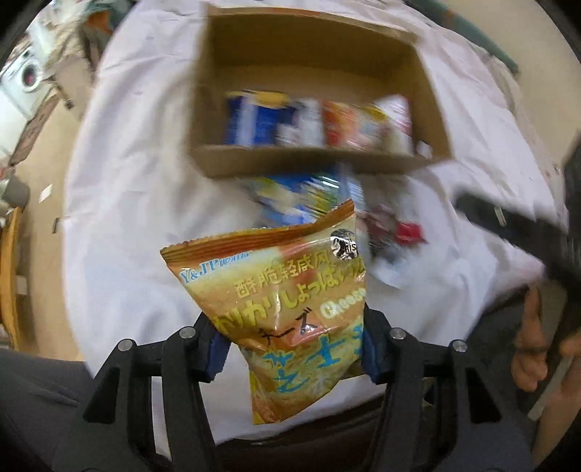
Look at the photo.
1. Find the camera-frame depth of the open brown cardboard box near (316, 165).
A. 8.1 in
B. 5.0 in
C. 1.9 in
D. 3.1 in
A. 8.1 in
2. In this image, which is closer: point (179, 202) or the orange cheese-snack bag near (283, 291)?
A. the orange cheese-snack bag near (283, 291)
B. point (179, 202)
A. the orange cheese-snack bag near (283, 291)
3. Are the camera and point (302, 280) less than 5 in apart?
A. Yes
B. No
A. Yes
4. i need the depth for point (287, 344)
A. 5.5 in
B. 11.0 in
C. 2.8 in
C. 2.8 in
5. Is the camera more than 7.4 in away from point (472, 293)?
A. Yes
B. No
A. Yes
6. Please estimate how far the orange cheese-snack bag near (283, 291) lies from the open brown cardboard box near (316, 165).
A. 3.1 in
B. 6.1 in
B. 6.1 in
